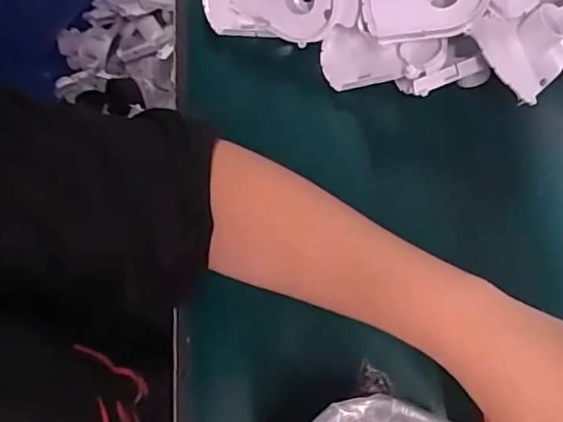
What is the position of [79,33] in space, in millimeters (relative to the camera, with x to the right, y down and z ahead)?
(-283, -255, 871)

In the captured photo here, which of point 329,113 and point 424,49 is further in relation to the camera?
point 329,113

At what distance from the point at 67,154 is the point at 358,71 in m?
0.21

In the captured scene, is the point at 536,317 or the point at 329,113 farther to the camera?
the point at 329,113

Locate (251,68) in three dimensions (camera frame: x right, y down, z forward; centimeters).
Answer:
(-2.2, -11.4, 45.9)

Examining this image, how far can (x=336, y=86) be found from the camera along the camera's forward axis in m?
0.43

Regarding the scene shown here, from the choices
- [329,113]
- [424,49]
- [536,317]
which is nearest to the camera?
[536,317]

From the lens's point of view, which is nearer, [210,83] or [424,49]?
[424,49]

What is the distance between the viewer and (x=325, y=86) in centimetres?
44.1

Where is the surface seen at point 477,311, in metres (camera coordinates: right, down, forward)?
(0.099, 0.051, 0.278)

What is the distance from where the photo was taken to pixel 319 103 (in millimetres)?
441

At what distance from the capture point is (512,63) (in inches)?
14.60

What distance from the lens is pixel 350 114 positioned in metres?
0.44

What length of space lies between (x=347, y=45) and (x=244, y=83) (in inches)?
3.38

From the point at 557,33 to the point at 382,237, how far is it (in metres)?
0.20

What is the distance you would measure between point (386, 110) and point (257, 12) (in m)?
0.12

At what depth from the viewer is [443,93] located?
16.66 inches

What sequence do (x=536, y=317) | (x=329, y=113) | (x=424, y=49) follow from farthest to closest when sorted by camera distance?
(x=329, y=113) > (x=424, y=49) > (x=536, y=317)

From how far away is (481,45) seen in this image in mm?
366

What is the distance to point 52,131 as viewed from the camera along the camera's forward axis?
11.51 inches

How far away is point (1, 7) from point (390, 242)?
69.9 centimetres

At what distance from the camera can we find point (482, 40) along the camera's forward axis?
36.5 cm

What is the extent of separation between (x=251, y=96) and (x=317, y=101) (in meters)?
0.05
